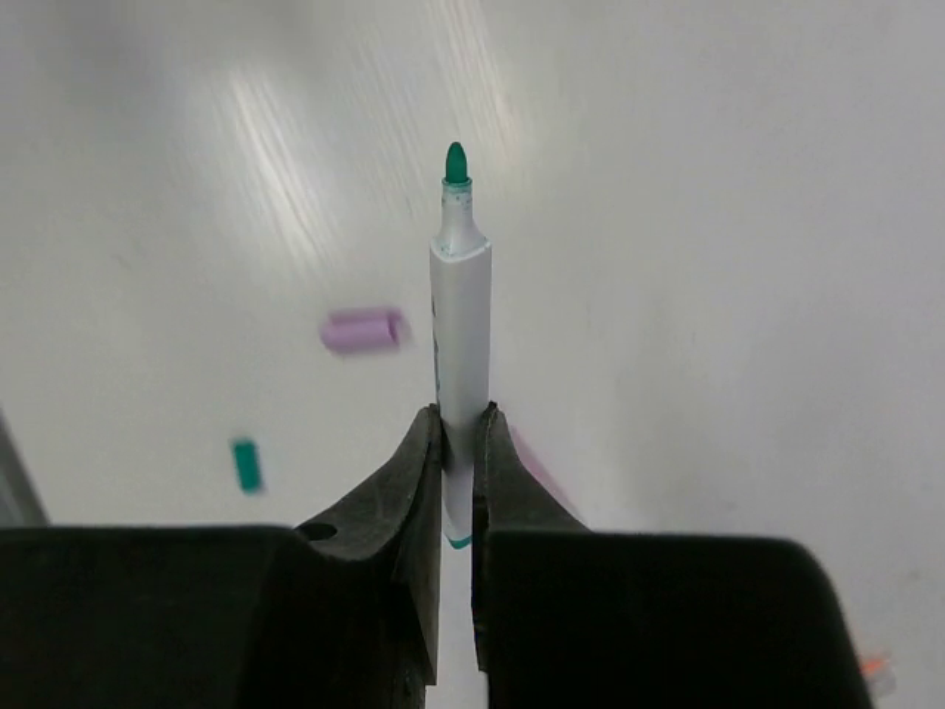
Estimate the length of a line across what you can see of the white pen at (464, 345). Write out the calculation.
Real size ≈ 1.2 cm
Edges: (434, 345), (489, 345)
Size in the image = 489 - 434 = 55 px
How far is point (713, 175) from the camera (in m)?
0.313
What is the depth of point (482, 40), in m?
0.306
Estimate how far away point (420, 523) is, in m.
0.079
